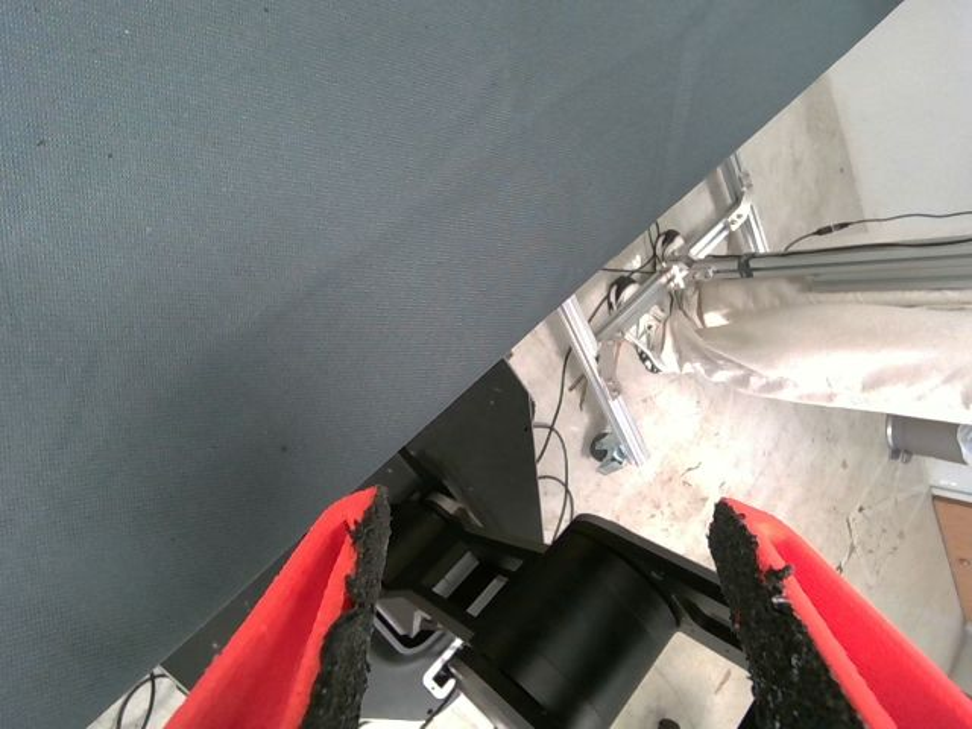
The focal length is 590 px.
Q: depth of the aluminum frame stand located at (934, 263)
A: 105.7 cm.
